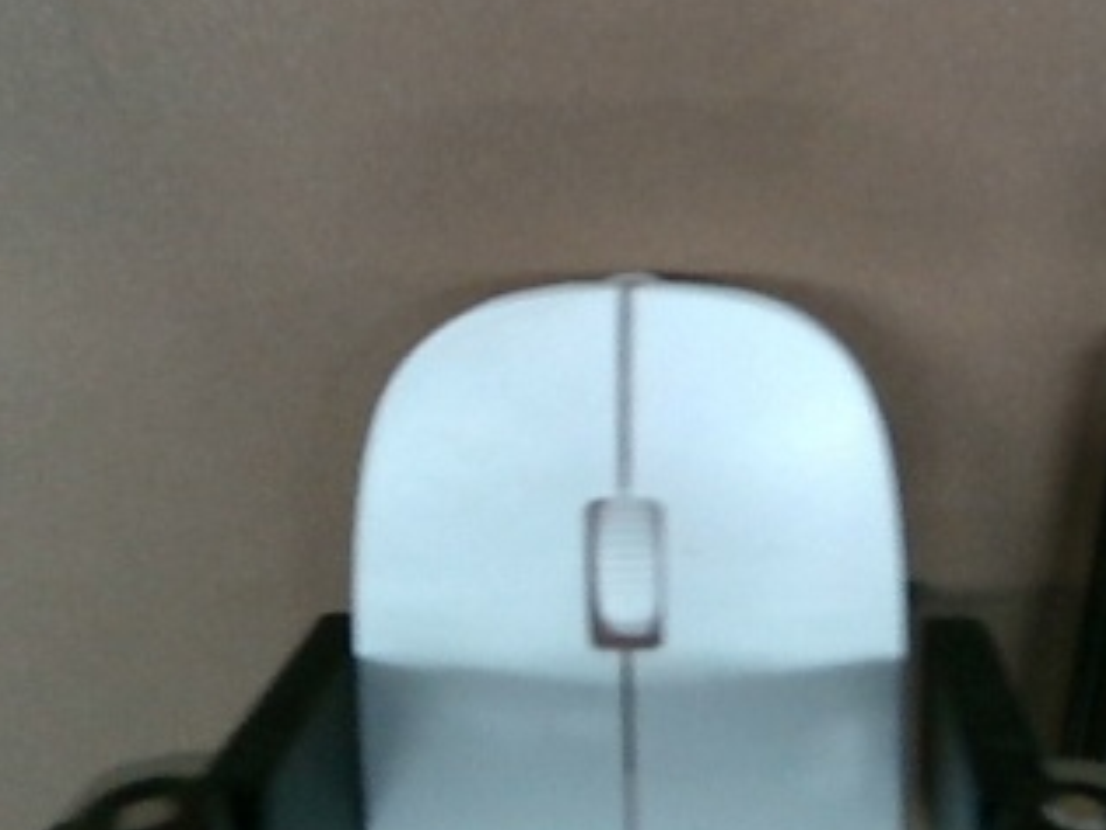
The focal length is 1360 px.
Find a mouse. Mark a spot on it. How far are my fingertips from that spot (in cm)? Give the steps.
Where the fingertips would meet: pixel (650, 731), depth ≈ 16.4 cm
Mouse: pixel (635, 604), depth ≈ 13.7 cm
Ahead = object depth - fingertip depth = 13.7 - 16.4 = -2.7 cm
Right of the fingertips ≈ 0.0 cm
Down from the fingertips ≈ -2.3 cm
Total distance = sqrt(ahead^2 + right^2 + down^2) = sqrt((-2.7)^2 + 0.0^2 + (-2.3)^2) = 3.5 cm
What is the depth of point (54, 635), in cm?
15.8
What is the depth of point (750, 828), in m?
0.139
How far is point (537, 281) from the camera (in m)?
0.148
